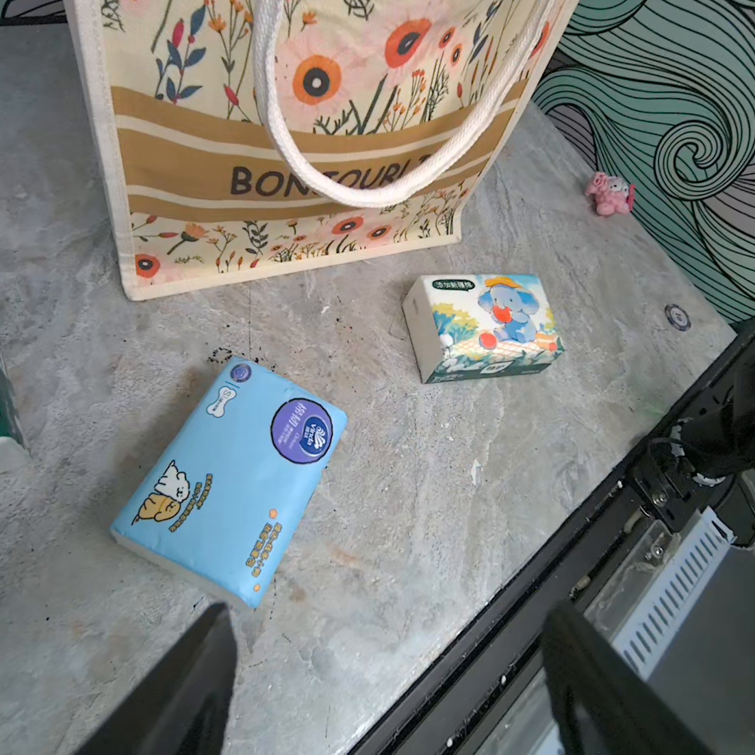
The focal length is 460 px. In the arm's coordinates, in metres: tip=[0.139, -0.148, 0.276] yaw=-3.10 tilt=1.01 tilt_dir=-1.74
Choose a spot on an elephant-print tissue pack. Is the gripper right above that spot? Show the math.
Elephant-print tissue pack: pixel (482, 328)
Going straight down, the gripper lands at: (269, 624)
Offset right in the image ≈ 0.164 m
Offset up in the image ≈ 0.226 m
Image right, in the arm's axes = (cos(yaw), sin(yaw)) = (cos(-3.10), sin(-3.10)) = (-0.999, -0.042)
Image up, in the arm's axes = (-sin(yaw), cos(yaw)) = (0.042, -0.999)
Move = offset right × image right + offset up × image up = 0.164 × (-0.999, -0.042) + 0.226 × (0.042, -0.999) = (-0.154, -0.233) m
New position = tip + move = (0.139, -0.148) + (-0.154, -0.233) = (-0.015, -0.381) m
Distance to move = √((-0.154)² + (-0.233)²) = 0.279 m
Lined up (within 0.02 m)? 0.279 ≥ 0.02, so no
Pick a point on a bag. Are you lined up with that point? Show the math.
Bag: pixel (387, 51)
Going straight down, the gripper lands at: (269, 624)
Offset right in the image ≈ 0.016 m
Offset up in the image ≈ 0.285 m
Image right, in the arm's axes = (cos(yaw), sin(yaw)) = (cos(-3.10), sin(-3.10)) = (-0.999, -0.042)
Image up, in the arm's axes = (-sin(yaw), cos(yaw)) = (0.042, -0.999)
Move = offset right × image right + offset up × image up = 0.016 × (-0.999, -0.042) + 0.285 × (0.042, -0.999) = (-0.004, -0.285) m
New position = tip + move = (0.139, -0.148) + (-0.004, -0.285) = (0.135, -0.433) m
Distance to move = √((-0.004)² + (-0.285)²) = 0.285 m
Lined up (within 0.02 m)? 0.285 ≥ 0.02, so no
